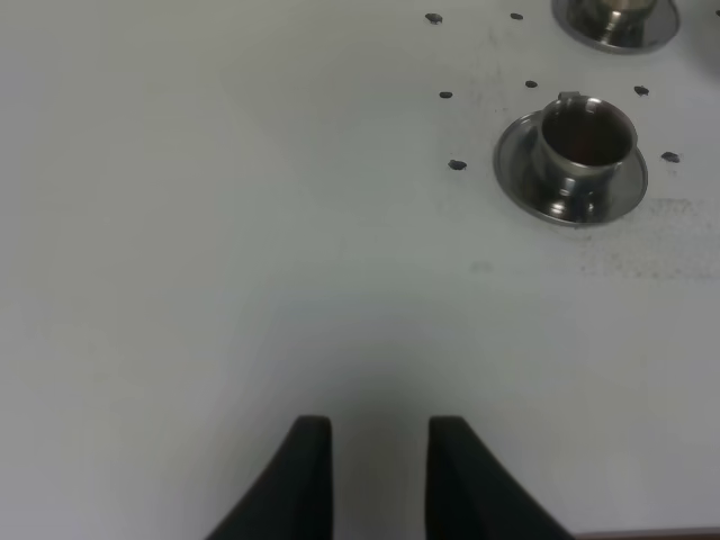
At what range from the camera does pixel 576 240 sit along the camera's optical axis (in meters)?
0.39

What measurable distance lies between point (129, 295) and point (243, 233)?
69 mm

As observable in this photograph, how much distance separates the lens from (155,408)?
322mm

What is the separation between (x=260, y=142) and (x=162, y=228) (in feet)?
0.28

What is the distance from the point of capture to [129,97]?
436mm

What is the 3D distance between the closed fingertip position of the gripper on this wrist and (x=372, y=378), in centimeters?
21.3

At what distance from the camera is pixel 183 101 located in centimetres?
43.6

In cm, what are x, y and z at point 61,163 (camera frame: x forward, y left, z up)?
(40.3, 17.8, 6.4)

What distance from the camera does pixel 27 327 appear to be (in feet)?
1.12

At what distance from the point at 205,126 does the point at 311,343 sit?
166mm

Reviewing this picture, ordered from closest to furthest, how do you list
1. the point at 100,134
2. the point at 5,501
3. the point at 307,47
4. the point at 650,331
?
the point at 5,501 → the point at 650,331 → the point at 100,134 → the point at 307,47

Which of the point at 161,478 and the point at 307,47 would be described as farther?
the point at 307,47

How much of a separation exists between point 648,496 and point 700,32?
14.13 inches

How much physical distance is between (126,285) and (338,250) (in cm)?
11.3

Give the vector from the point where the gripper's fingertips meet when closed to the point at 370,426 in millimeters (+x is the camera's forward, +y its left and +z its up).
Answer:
(198, 1, -42)

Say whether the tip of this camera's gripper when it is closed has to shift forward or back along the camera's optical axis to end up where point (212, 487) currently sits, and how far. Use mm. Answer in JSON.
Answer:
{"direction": "forward", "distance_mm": 179}

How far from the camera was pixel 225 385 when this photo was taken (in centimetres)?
33.0

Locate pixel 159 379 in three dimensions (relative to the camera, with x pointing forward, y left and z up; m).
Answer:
(0.330, 0.100, -0.051)

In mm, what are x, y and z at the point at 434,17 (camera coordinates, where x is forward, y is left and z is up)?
(498, -50, 186)

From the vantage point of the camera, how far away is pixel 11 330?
1.120 feet

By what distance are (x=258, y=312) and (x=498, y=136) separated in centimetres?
19.2

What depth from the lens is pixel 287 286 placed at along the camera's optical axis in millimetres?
364

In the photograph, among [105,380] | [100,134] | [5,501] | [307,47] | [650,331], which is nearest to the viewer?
[5,501]

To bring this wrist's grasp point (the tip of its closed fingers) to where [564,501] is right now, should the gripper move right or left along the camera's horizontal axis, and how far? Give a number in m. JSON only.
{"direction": "right", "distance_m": 0.084}

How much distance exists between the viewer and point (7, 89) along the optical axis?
434mm

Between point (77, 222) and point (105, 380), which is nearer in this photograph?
point (105, 380)
